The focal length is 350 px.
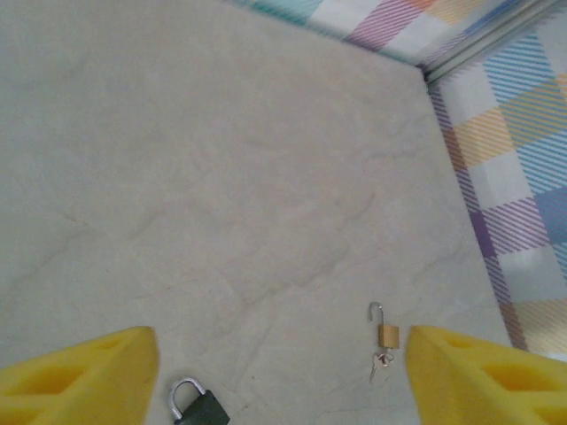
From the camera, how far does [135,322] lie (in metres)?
0.254

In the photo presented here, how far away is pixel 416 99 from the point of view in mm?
612

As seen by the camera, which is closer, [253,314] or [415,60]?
[253,314]

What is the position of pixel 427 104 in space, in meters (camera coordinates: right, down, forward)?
(0.271, -0.198, 0.630)

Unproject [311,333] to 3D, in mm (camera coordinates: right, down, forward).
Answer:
(32, 117, 340)

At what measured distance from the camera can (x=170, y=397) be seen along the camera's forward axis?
0.822 feet

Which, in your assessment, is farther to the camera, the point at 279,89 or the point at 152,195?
the point at 279,89

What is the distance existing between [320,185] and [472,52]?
0.467 m

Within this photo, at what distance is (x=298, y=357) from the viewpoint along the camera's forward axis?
0.323 m

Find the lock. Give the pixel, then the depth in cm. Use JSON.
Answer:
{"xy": [199, 409], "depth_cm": 24.9}

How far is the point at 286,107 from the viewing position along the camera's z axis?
1.356ft

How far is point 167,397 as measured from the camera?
0.252 m

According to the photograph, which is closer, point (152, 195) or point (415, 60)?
point (152, 195)

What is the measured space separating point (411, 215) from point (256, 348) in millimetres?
309

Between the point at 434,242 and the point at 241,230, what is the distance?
0.324 metres

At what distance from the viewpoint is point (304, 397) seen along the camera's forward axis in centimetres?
31.4

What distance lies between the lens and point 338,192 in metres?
0.422

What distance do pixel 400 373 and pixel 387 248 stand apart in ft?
0.481
